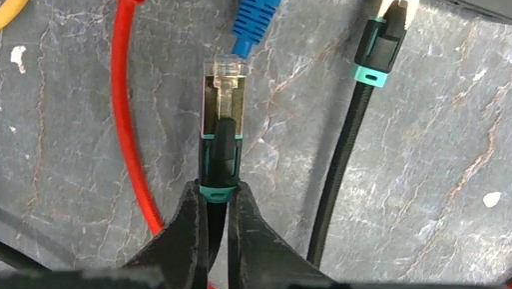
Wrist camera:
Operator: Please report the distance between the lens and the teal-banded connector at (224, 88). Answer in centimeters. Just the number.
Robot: 11.6
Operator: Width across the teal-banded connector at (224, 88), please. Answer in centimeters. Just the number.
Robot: 1.1
